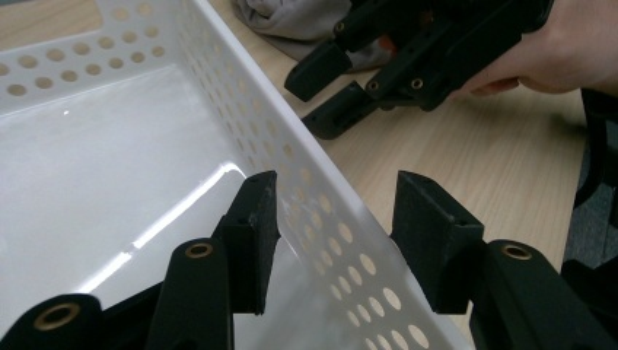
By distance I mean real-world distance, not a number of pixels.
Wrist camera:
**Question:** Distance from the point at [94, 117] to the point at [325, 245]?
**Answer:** 17.8 cm

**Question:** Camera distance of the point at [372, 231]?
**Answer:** 9.5 cm

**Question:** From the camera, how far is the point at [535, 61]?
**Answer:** 16.9 cm

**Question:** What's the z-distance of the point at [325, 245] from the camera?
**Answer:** 13.9 cm

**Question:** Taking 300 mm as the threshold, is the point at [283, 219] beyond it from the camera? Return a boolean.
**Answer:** false

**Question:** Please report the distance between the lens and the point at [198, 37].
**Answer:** 18.7 cm

